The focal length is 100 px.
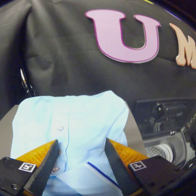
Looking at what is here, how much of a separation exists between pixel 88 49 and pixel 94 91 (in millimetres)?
228

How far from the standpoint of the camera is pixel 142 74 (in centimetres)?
40.5

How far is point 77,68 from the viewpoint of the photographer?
15.77 inches

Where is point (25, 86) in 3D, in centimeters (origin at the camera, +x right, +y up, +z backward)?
(-34.0, 7.2, -36.8)

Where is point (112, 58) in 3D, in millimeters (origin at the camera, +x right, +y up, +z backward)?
(65, 184, -371)

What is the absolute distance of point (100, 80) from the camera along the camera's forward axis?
1.430ft

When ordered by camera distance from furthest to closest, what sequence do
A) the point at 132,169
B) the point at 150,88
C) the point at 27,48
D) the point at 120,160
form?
the point at 150,88
the point at 27,48
the point at 120,160
the point at 132,169

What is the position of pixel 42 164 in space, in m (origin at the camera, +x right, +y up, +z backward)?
(-0.051, -0.074, -0.062)

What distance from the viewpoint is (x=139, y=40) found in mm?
307

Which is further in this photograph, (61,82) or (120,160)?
(61,82)

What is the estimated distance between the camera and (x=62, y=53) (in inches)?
13.77

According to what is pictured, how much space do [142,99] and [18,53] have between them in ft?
2.098

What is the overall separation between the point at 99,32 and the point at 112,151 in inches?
16.29

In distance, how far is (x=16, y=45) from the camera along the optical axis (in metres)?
0.230

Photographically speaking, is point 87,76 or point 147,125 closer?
point 147,125

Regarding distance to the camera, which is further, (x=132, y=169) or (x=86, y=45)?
(x=86, y=45)

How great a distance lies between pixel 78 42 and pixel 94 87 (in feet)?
0.812

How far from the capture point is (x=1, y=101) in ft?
0.806

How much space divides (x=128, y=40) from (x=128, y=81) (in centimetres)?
21.2

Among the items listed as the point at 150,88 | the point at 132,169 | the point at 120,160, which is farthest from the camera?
the point at 150,88

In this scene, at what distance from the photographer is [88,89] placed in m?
0.465

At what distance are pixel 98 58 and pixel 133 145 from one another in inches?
14.40

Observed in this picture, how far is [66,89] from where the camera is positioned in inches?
17.81
